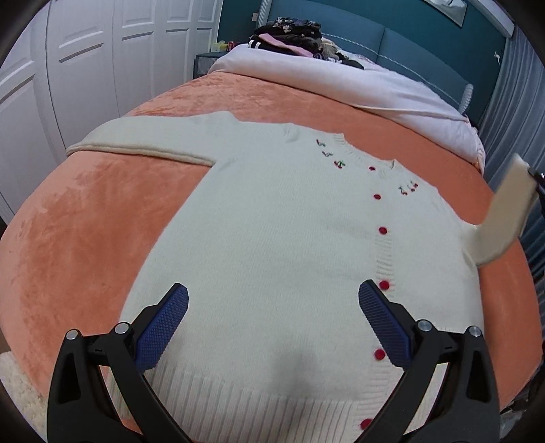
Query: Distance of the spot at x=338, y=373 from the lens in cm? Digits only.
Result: 14.6
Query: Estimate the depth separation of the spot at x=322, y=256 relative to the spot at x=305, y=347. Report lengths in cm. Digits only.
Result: 6.7
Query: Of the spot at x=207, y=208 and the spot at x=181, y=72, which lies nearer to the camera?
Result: spot at x=207, y=208
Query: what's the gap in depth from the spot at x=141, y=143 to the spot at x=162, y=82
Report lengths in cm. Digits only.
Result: 79.7
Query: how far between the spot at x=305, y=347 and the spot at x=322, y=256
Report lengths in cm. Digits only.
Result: 10.3
